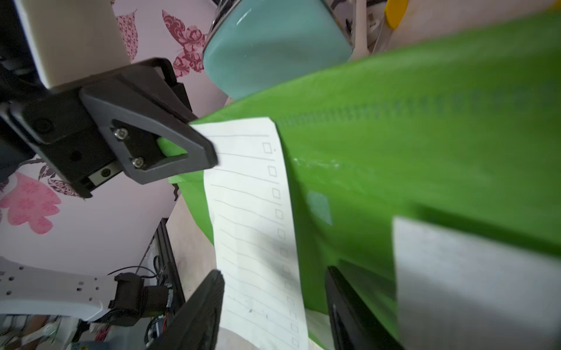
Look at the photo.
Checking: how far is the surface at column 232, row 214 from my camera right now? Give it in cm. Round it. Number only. 12
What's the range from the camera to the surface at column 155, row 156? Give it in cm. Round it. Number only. 15
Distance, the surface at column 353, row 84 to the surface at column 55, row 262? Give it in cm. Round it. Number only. 93
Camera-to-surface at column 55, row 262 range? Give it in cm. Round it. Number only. 60
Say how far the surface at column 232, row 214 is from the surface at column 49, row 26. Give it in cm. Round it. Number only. 14
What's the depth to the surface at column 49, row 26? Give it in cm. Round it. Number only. 11
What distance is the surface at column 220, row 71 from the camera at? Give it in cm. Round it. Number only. 37
